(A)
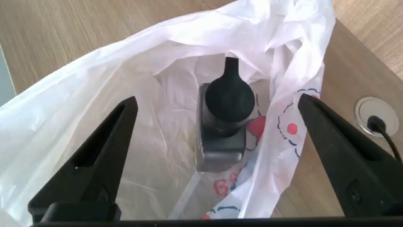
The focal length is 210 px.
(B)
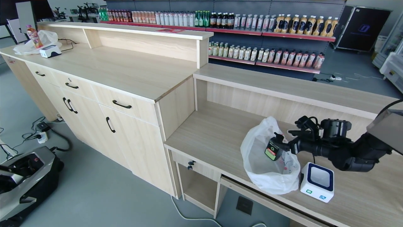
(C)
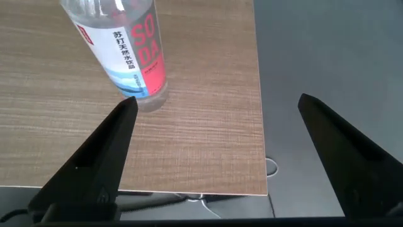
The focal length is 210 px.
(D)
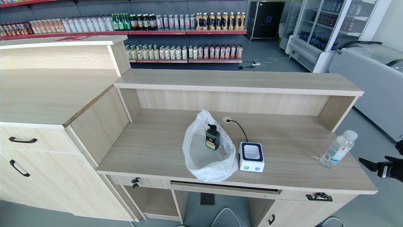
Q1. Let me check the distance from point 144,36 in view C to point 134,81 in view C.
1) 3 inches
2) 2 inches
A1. 2) 2 inches

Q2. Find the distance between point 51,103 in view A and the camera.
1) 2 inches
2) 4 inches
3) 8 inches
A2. 3) 8 inches

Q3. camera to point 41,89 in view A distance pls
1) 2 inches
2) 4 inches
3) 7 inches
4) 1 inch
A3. 3) 7 inches

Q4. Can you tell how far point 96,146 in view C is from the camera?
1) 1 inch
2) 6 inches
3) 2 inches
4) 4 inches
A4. 4) 4 inches

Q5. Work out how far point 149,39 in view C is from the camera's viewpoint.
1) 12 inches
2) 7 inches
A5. 2) 7 inches

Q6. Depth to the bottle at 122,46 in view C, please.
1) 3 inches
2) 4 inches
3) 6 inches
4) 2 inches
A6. 3) 6 inches

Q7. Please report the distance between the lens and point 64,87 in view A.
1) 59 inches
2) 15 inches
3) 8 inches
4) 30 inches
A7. 3) 8 inches

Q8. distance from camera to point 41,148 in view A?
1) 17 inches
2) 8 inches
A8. 2) 8 inches

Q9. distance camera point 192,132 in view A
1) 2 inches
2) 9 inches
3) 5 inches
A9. 2) 9 inches

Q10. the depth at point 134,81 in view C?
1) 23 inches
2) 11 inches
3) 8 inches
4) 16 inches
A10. 3) 8 inches

